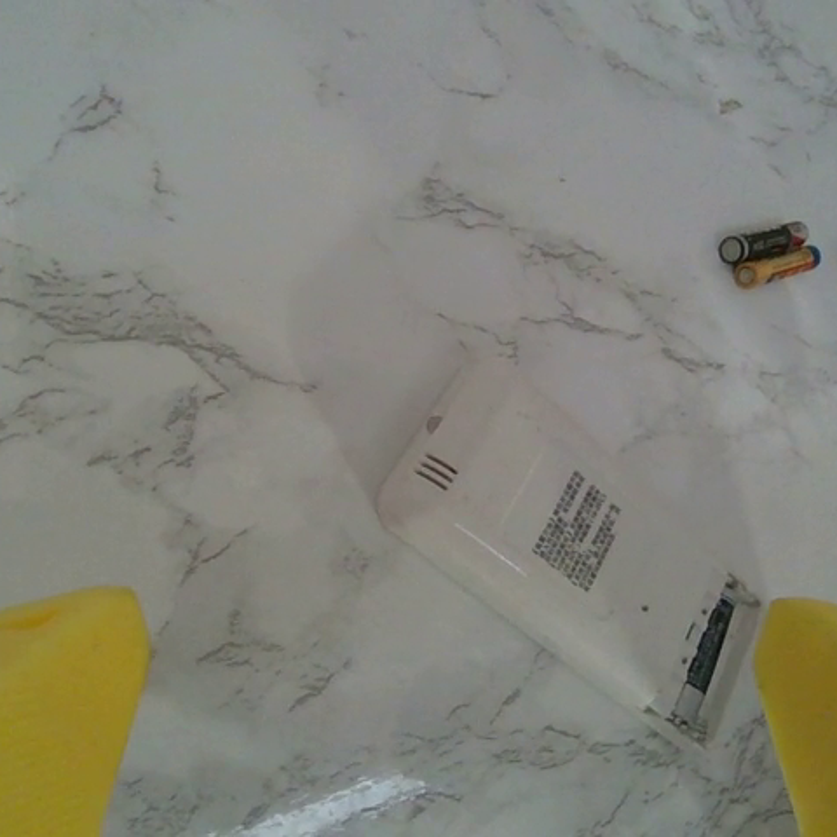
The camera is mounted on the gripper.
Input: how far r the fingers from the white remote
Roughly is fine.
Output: 8 cm
